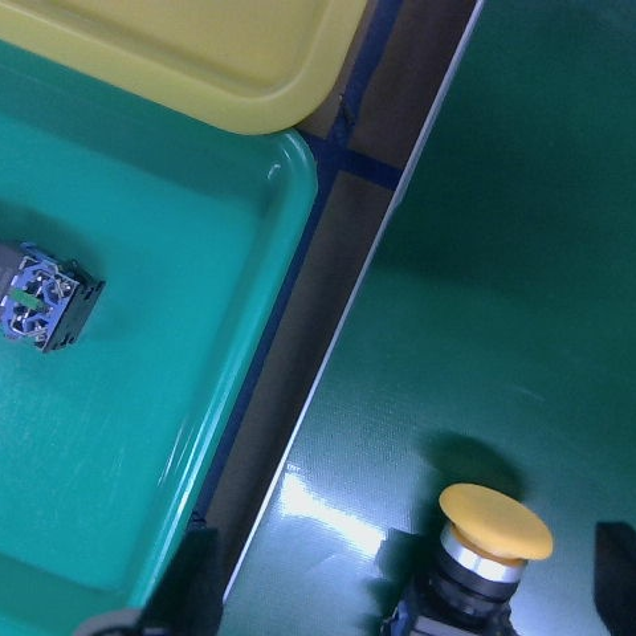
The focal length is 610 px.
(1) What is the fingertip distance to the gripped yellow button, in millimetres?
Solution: 52 millimetres
